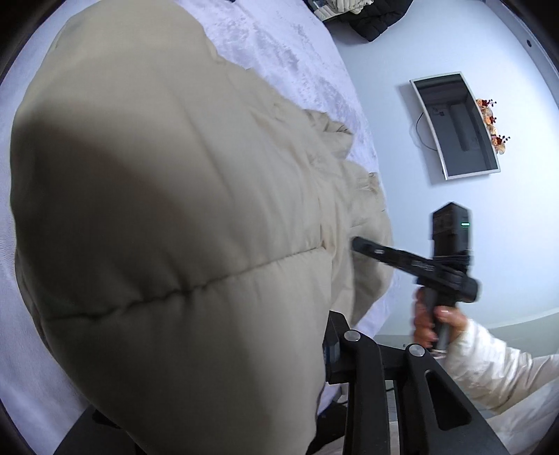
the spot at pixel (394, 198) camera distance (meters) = 1.40
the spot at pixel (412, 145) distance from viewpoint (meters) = 1.22
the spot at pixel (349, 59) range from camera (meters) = 1.29
